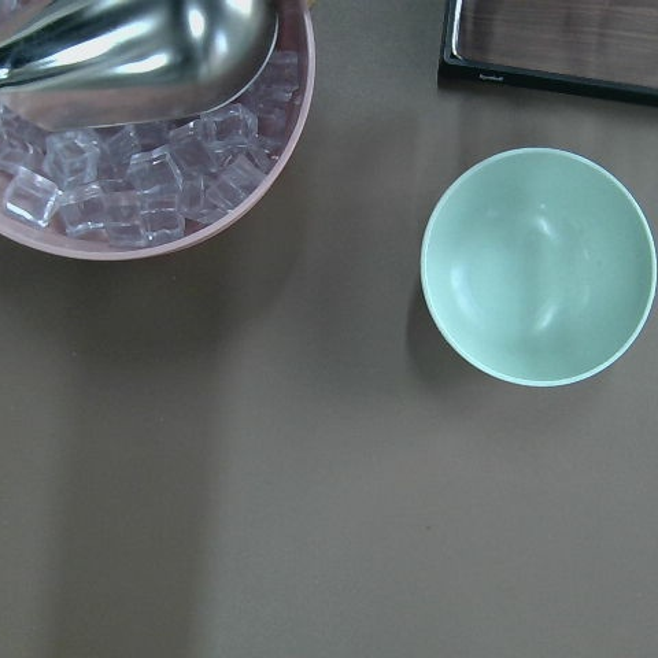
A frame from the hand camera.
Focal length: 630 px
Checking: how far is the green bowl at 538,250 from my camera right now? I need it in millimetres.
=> About 403 mm.
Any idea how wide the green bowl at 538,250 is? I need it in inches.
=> 5.2 in, roughly.
